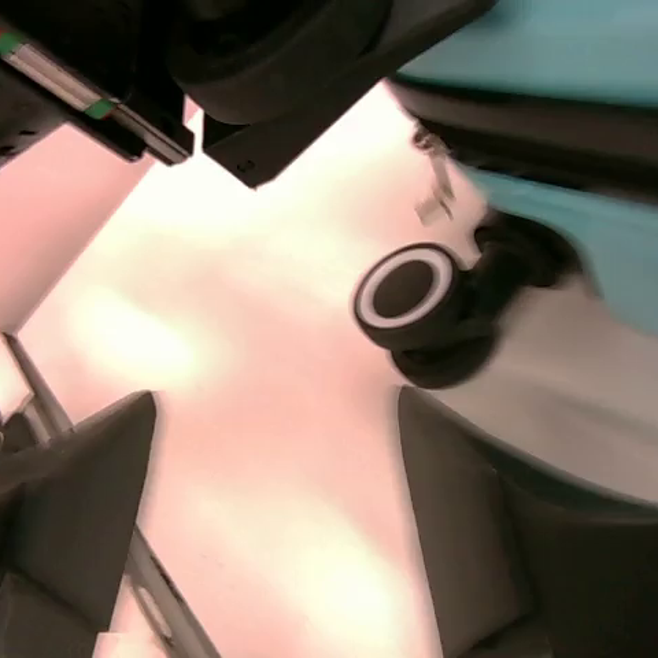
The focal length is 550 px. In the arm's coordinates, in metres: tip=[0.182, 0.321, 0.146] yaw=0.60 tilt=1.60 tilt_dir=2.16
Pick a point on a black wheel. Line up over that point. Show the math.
Black wheel: at (409, 295)
Where the gripper would land: (436, 538)
Gap right in the image ≈ 0.020 m (measured parallel to the ground, though from here the point appears left of the landing spot)
Gap up in the image ≈ 0.103 m
Image right, in the arm's axes = (cos(yaw), sin(yaw)) = (cos(0.60), sin(0.60)) = (0.825, 0.565)
Image up, in the arm's axes = (-sin(yaw), cos(yaw)) = (-0.565, 0.825)
Move = gap right * image right + gap up * image up = 0.020 * (0.825, 0.565) + 0.103 * (-0.565, 0.825) = (-0.042, 0.096) m
Target = tip + move = (0.182, 0.321) + (-0.042, 0.096) = (0.140, 0.417) m
Length of the move = sqrt((-0.042)^2 + 0.096^2) = 0.105 m
Lined up to begin with (within 0.02 m)? 0.105 >= 0.02, so no
